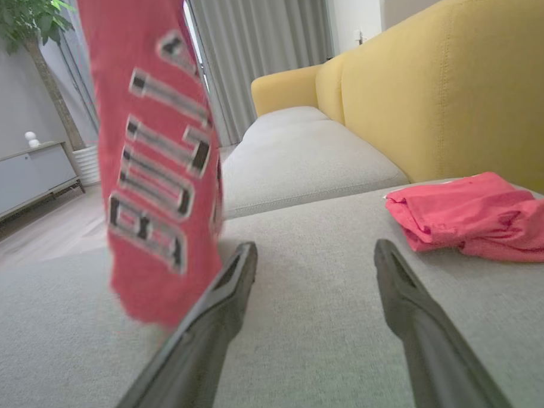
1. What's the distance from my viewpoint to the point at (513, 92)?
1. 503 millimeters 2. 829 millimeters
1.
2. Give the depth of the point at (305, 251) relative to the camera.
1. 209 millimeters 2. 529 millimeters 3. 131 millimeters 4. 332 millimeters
4.
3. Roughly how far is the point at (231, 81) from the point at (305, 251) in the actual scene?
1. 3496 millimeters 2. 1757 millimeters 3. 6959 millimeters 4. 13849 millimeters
1.
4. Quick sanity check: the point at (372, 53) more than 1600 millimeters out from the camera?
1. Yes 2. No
2.
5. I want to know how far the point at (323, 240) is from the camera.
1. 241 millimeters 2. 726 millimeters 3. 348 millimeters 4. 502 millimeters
3.
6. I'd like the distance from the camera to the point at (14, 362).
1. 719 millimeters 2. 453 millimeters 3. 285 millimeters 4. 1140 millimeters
3.
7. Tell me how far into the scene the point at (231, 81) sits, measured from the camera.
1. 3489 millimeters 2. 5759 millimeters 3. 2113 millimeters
1.
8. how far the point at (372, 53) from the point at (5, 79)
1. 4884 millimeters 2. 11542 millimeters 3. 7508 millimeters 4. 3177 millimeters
4.
